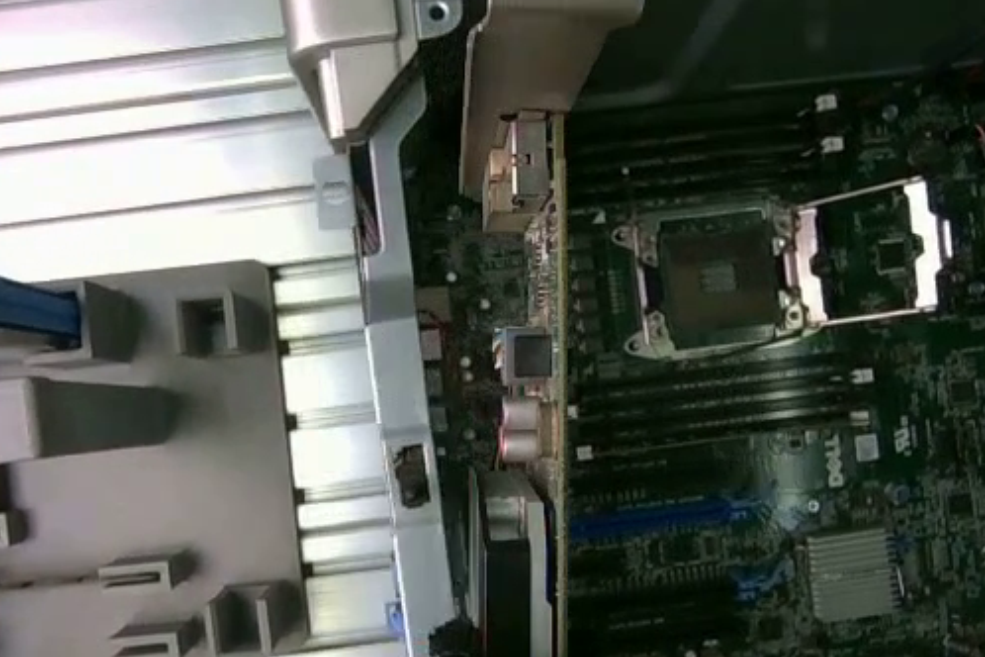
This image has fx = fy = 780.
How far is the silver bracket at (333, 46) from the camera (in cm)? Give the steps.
True size ≈ 4.1 cm
Edge pixels: (288, 54), (415, 34)
Size in the image = √((415 − 288)² + (54 − 34)²) = 129 px
Depth = focal length × true size / size in the image = 780 × 4.1 / 129 = 24.8 cm
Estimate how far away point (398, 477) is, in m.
0.247
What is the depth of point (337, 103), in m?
0.250
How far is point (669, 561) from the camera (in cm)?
39.9
